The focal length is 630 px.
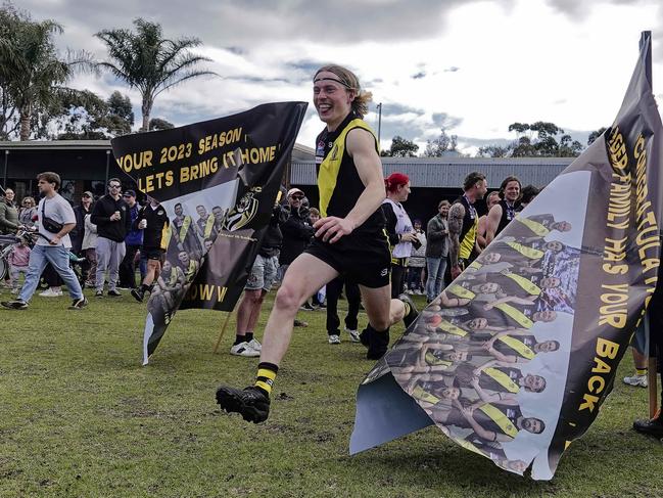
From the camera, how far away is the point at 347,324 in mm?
7840

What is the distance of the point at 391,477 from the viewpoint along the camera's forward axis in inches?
124

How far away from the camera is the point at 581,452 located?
364 centimetres

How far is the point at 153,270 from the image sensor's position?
38.4ft

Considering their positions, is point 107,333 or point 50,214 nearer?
point 107,333

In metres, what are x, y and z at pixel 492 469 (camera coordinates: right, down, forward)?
(0.86, 1.17, 3.33)

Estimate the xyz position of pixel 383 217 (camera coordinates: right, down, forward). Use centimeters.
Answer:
(34, -21, 411)

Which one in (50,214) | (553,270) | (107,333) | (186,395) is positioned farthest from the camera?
(50,214)

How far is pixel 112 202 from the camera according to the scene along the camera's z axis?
1141 cm

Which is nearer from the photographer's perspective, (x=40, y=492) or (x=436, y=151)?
(x=40, y=492)

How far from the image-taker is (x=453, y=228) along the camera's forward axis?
819 cm

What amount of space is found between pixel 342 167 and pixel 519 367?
1.60 m

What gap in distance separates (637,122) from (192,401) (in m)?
3.46

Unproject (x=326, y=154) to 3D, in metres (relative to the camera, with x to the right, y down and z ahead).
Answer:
(-0.03, -0.60, 4.00)

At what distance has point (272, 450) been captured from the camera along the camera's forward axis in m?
3.49

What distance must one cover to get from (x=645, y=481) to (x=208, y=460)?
88.8 inches

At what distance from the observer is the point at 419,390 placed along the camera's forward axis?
324 cm

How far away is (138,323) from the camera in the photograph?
8406 mm

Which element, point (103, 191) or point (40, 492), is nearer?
point (40, 492)

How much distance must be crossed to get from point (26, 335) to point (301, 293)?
4614mm

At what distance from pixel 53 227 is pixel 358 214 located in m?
7.04

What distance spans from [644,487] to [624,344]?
28.1 inches

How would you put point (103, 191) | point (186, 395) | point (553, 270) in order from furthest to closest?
point (103, 191)
point (186, 395)
point (553, 270)
